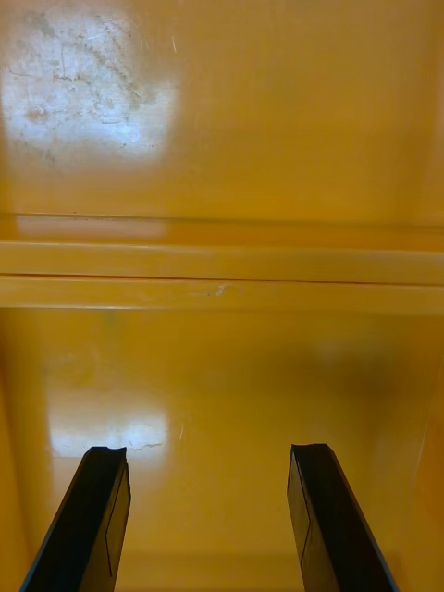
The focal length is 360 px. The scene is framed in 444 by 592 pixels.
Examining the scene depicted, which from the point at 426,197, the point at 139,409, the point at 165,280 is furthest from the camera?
the point at 139,409

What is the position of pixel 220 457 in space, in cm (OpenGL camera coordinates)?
(0.5, -12.5, -26.6)

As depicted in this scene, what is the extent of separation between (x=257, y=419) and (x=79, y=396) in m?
0.13

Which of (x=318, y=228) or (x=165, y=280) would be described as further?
(x=318, y=228)

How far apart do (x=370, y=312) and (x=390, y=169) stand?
0.10m

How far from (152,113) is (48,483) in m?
0.27

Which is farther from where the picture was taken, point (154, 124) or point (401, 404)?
point (401, 404)

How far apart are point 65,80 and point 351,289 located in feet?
0.61

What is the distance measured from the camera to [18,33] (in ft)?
0.62

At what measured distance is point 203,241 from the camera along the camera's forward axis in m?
0.17

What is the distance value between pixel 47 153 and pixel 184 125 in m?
0.08

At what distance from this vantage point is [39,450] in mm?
263

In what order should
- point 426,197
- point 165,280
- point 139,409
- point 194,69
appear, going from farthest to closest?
1. point 139,409
2. point 426,197
3. point 194,69
4. point 165,280

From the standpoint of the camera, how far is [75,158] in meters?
0.21

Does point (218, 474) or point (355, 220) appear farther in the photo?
point (218, 474)

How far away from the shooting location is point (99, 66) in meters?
0.19

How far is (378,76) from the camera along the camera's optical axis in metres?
0.20

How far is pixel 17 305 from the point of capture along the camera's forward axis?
0.17 m

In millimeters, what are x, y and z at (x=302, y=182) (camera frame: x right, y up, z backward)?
(52, 61, -213)

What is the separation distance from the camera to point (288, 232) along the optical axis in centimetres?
20.0

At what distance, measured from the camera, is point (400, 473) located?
27.2 cm

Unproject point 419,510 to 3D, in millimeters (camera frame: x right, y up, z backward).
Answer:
(159, -172, -276)

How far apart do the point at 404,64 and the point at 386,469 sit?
0.27 meters
